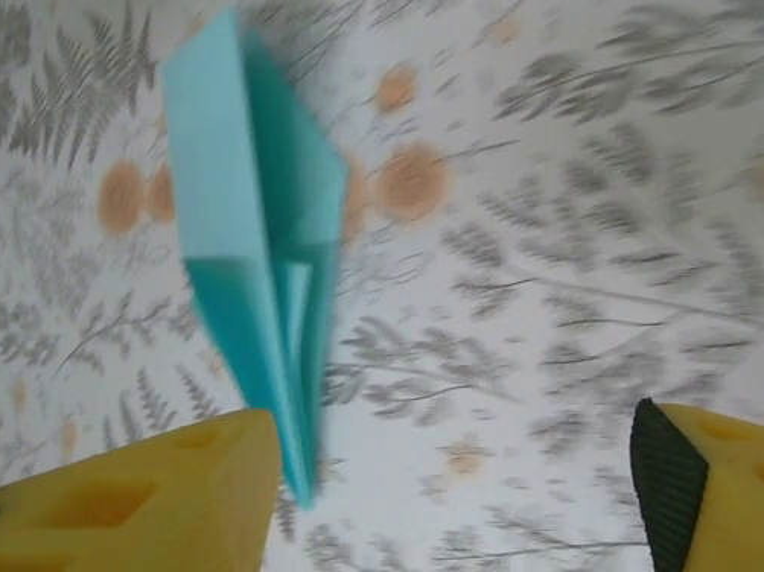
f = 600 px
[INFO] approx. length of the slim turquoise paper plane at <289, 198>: 20.7cm
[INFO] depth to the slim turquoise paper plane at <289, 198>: 24.6cm
